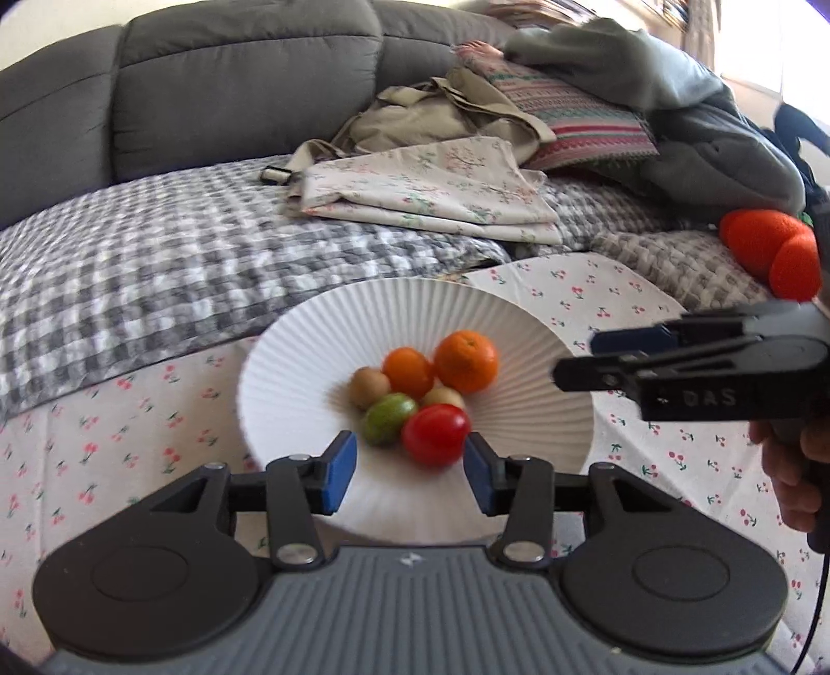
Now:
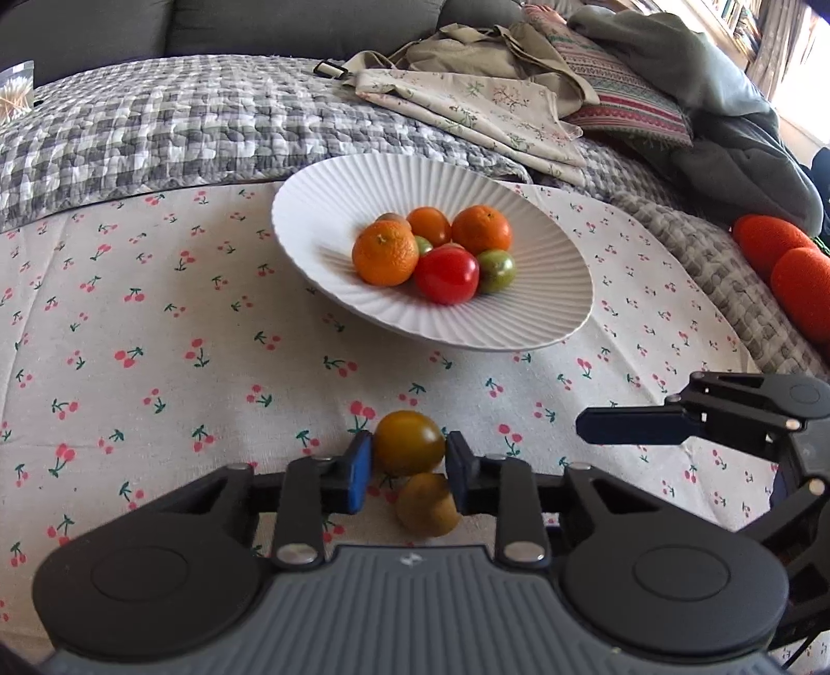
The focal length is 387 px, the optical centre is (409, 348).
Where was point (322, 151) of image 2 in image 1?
[281, 293]
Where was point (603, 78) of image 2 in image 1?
[553, 108]
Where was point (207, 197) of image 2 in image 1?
[176, 373]
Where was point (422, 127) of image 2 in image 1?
[379, 232]
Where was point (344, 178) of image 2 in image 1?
[308, 331]
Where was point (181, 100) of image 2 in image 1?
[126, 261]
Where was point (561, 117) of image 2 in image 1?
[520, 165]
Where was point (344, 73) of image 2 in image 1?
[290, 176]
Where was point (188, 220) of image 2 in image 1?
[163, 407]
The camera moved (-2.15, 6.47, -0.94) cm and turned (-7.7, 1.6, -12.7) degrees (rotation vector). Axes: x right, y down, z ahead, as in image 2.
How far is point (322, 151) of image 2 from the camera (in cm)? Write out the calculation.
In image 1: (281, 293)
Lens distortion: too large to triangulate
Estimated depth ~ 30.5 cm
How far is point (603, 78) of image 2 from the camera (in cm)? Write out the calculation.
In image 1: (553, 108)
Lens distortion: too large to triangulate
Estimated depth ~ 49.9 cm
